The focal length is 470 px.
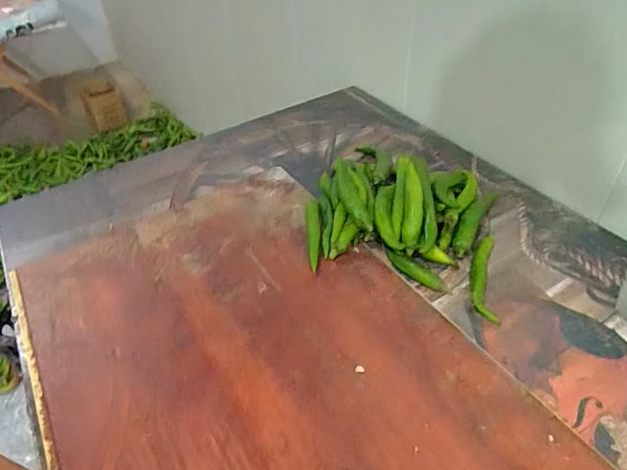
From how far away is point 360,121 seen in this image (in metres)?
0.912

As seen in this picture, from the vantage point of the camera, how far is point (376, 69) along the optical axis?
102.8cm

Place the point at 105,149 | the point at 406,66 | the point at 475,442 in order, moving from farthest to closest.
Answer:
the point at 105,149
the point at 406,66
the point at 475,442

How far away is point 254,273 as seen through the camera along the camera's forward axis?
60.0 centimetres

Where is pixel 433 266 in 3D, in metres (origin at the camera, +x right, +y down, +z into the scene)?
(0.150, 0.040, 0.593)

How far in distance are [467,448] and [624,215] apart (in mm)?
415

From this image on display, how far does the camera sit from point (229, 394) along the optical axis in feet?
1.548

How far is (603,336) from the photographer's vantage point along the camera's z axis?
1.675 ft

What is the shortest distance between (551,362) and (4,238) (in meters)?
0.742

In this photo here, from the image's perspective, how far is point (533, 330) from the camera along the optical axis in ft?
1.705

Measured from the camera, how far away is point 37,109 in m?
2.402

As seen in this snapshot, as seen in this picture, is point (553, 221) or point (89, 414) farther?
point (553, 221)

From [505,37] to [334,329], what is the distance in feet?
2.541

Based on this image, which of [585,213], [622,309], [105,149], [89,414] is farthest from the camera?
[105,149]

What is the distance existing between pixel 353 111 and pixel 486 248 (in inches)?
16.97

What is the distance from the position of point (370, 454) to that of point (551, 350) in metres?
0.230

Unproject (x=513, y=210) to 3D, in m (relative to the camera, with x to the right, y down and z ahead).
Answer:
(0.288, -0.035, 0.680)

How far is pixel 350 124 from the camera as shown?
35.78 inches

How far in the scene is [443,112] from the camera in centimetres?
115.3

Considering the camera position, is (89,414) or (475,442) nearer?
(475,442)

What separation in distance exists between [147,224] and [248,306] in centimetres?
22.7

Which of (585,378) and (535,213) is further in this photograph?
(535,213)

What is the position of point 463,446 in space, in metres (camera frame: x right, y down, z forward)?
(0.132, 0.186, 0.414)
